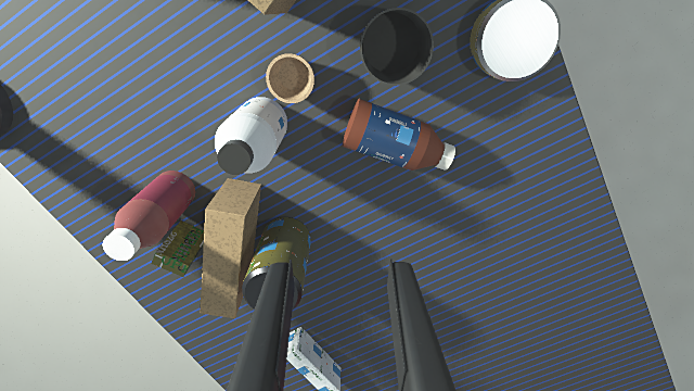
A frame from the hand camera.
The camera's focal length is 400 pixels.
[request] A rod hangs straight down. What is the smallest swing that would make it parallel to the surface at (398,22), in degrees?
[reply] 90
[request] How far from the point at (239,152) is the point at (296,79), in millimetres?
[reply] 140
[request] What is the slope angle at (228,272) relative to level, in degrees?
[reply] 0
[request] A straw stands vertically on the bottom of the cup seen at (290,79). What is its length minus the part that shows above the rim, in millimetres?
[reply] 29
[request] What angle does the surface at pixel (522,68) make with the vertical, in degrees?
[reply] 90
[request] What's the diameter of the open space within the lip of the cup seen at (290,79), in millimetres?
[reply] 45
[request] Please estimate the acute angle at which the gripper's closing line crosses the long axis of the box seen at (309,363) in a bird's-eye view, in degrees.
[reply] 55
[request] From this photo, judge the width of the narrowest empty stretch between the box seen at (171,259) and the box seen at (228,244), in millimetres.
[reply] 19
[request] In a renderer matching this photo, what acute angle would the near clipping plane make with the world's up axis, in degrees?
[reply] 65
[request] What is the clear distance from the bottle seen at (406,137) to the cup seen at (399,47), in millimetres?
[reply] 30
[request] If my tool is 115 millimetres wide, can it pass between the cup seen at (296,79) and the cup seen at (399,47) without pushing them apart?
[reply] no
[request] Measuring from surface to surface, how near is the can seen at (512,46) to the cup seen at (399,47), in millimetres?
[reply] 52
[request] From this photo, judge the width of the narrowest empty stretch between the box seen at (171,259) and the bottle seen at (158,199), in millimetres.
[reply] 19
